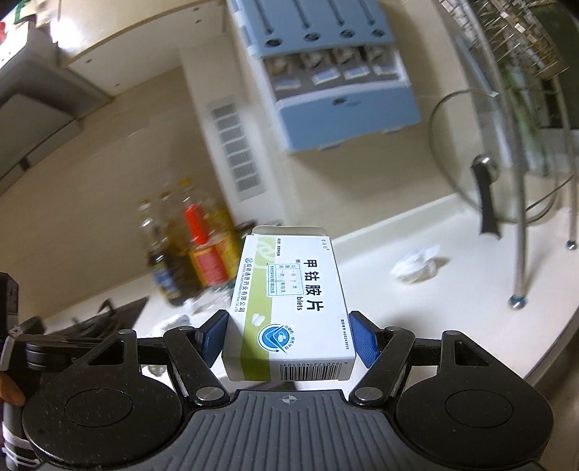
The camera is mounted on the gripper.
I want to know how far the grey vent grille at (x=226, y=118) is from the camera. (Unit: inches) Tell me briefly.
The z-distance from the camera to the grey vent grille at (x=226, y=118) is 26.9 in.
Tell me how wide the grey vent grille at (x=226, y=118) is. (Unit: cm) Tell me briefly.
The span of the grey vent grille at (x=226, y=118) from edge to edge is 7.0 cm.
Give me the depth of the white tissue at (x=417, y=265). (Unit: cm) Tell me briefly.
The camera is separated from the white tissue at (x=417, y=265) by 40.9 cm.
